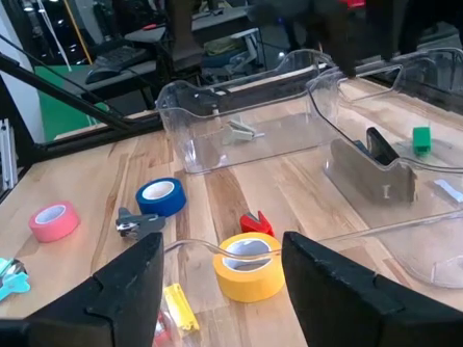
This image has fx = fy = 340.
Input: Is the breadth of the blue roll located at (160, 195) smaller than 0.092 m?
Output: yep
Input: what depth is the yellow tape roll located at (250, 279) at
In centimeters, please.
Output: approx. 26.6 cm
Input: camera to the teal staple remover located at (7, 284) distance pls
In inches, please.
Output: approx. 14.0 in
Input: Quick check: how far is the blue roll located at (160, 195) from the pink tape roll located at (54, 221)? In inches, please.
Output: approx. 5.5 in
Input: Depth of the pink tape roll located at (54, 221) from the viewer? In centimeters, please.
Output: approx. 43.0 cm
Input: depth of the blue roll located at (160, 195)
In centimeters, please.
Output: approx. 43.7 cm
